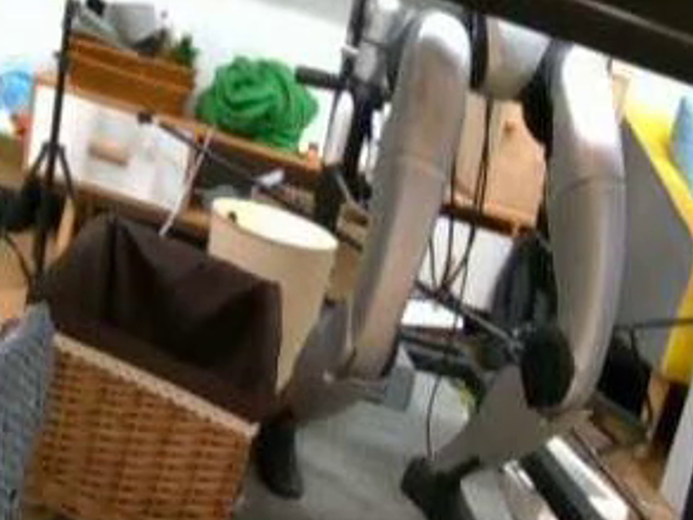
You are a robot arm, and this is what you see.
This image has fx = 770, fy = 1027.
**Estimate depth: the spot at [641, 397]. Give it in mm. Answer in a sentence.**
Relative to the camera, the spot at [641, 397] sits at a depth of 2236 millimeters.

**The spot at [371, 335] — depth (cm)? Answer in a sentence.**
The spot at [371, 335] sits 106 centimeters from the camera.

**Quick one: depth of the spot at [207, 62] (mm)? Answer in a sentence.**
From the viewpoint of this photo, the spot at [207, 62] is 2524 millimeters away.

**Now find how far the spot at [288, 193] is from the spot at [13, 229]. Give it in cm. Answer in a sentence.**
The distance separating the spot at [13, 229] and the spot at [288, 193] is roughly 84 centimeters.

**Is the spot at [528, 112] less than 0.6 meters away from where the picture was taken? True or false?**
False

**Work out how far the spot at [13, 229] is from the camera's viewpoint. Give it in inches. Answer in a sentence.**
The depth of the spot at [13, 229] is 89 inches.

